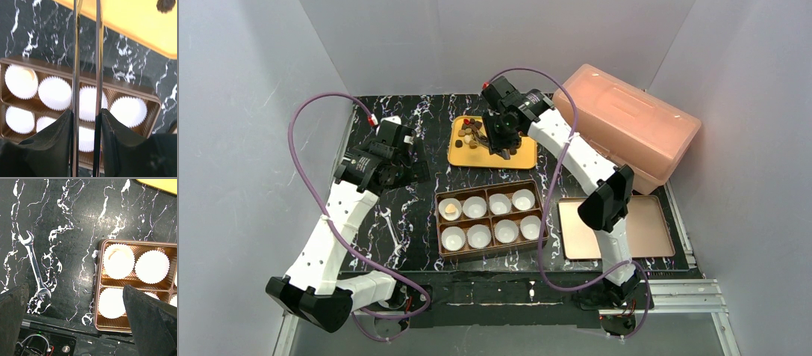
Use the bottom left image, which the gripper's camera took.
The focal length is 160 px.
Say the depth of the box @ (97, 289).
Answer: 33.8 centimeters
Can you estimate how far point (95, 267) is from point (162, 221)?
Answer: 18.3 centimeters
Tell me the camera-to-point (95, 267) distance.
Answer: 38.5 centimeters
